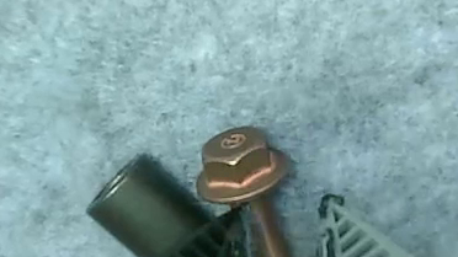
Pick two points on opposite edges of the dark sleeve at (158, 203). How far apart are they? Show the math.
Actual span ~ 1.8 cm
Edge pixels: (120, 242), (179, 182)
Span in pixels = sqrt((179 - 120)**2 + (242 - 182)**2) = 84 px
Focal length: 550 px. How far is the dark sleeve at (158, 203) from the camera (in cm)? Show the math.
Depth = focal length * actual span / span in pixels = 550 * 1.8 / 84 = 11.8 cm
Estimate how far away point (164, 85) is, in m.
0.123
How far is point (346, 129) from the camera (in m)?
0.124
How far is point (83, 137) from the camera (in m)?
0.128
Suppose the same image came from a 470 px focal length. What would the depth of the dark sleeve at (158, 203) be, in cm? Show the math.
Depth = focal length * actual span / span in pixels = 470 * 1.8 / 84 = 10.1 cm
